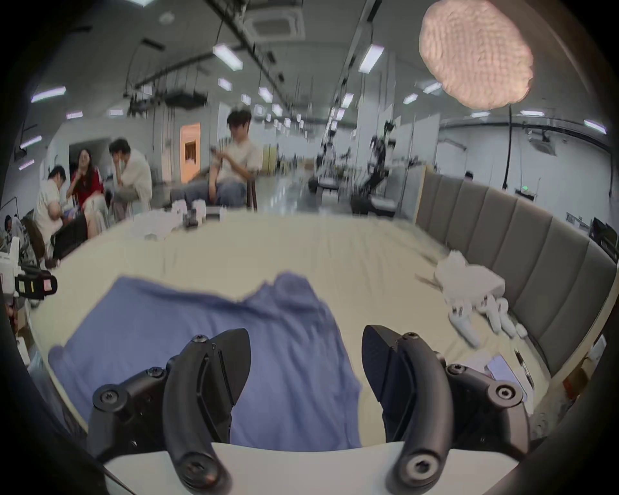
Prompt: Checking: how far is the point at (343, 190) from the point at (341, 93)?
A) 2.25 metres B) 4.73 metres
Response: B

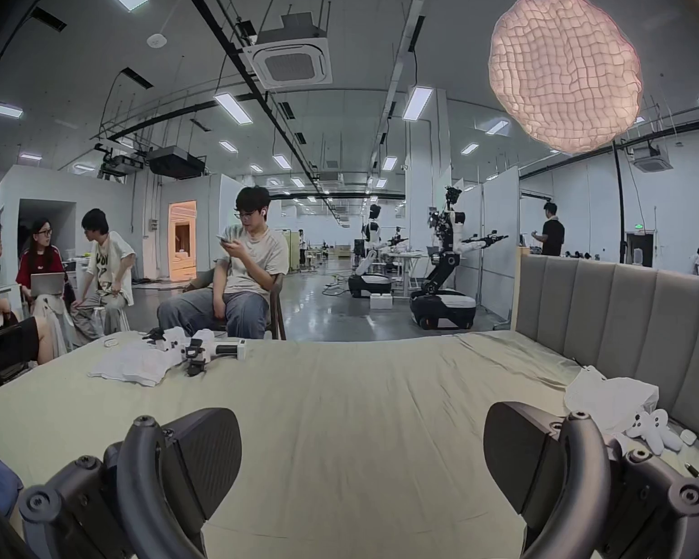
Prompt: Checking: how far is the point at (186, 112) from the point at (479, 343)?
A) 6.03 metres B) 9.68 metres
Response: A

